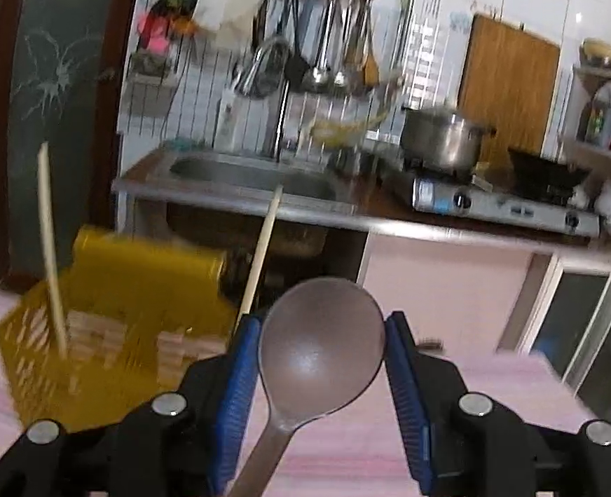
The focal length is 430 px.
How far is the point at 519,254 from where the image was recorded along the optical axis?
3.876 ft

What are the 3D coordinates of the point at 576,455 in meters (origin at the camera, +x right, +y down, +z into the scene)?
(0.052, 0.042, 0.065)

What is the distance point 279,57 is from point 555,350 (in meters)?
1.34

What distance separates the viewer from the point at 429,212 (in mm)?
1118

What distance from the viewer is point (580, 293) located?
1204mm

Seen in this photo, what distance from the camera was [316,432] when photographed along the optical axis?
35.4 cm

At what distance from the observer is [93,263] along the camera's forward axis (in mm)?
271

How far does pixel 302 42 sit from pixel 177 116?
0.50 m

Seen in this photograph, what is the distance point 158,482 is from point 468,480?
0.05 metres

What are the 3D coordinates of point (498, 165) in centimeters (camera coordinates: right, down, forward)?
(76.4, -32.0, 156.6)

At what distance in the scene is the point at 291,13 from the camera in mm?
1268

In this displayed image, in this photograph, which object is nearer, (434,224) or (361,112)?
(434,224)

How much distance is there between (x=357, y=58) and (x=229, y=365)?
1412 mm

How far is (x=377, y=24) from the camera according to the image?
134.5 centimetres

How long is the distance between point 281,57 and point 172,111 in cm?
43.9

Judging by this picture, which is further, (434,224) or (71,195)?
(71,195)

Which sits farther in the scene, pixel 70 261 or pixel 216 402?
pixel 70 261

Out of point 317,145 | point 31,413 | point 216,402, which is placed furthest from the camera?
point 317,145

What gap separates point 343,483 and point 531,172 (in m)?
1.28

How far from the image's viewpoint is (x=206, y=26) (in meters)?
1.15

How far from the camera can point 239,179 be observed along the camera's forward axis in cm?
112.9

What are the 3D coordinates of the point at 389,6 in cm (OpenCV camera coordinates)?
(29.5, -84.5, 132.8)

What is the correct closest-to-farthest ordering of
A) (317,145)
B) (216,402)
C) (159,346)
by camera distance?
(216,402)
(159,346)
(317,145)
